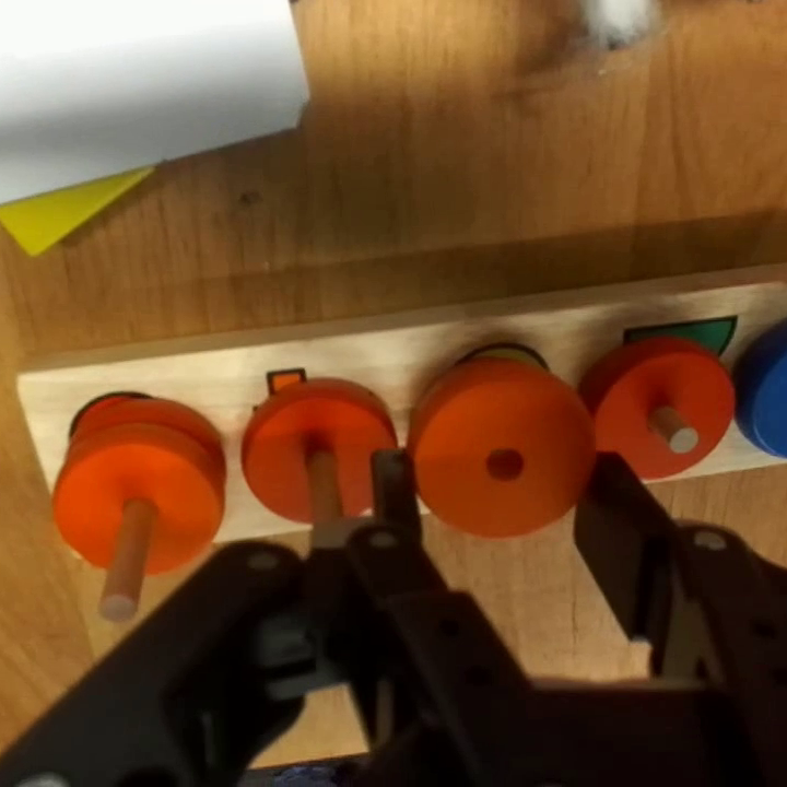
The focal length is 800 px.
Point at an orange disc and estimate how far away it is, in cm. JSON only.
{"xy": [280, 454], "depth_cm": 18.3}
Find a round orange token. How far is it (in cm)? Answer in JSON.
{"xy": [498, 420], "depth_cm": 15.7}
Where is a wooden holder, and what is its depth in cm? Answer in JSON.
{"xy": [384, 355], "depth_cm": 18.4}
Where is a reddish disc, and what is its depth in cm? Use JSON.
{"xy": [635, 384], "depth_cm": 18.1}
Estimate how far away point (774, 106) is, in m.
0.180
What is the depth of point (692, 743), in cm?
8.7
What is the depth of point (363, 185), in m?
0.178
